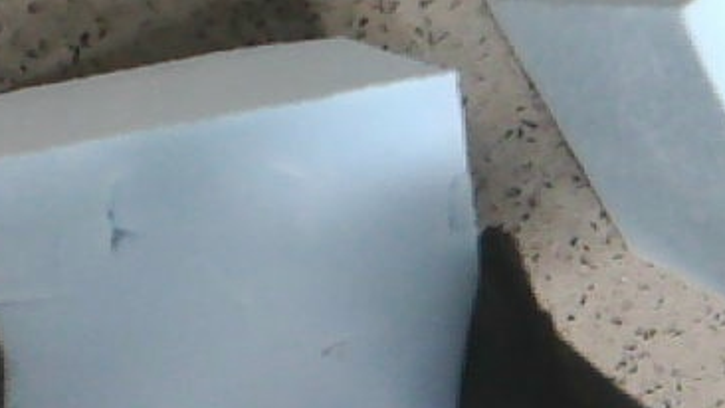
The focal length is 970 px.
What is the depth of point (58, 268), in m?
0.105
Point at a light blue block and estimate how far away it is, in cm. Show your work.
Location: (220, 246)
Edges: (8, 380), (471, 281)
Size in the image = sqrt((471 - 8)^2 + (380 - 281)^2) = 473 px
Real size ≈ 5.4 cm
Distance from the camera = focal length * real size / size in the image = 970 * 5.4 / 473 = 11.1 cm
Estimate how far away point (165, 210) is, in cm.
10.7
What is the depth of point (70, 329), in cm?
10.7
